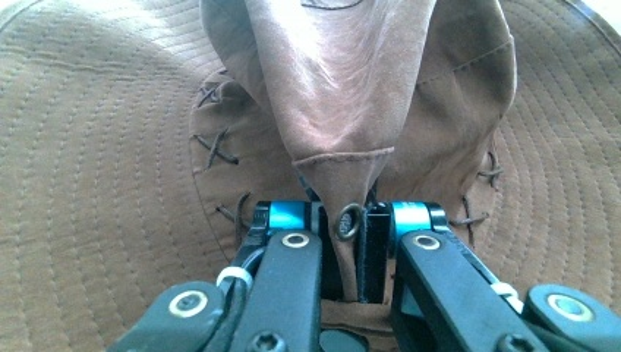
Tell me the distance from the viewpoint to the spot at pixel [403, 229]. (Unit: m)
~0.085 m
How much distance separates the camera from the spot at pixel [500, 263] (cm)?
~18.7 cm
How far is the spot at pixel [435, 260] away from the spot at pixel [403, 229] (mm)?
~16 mm
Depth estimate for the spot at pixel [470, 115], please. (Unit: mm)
~169 mm
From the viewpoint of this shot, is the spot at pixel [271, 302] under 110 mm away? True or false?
true
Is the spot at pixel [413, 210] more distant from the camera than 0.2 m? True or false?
false
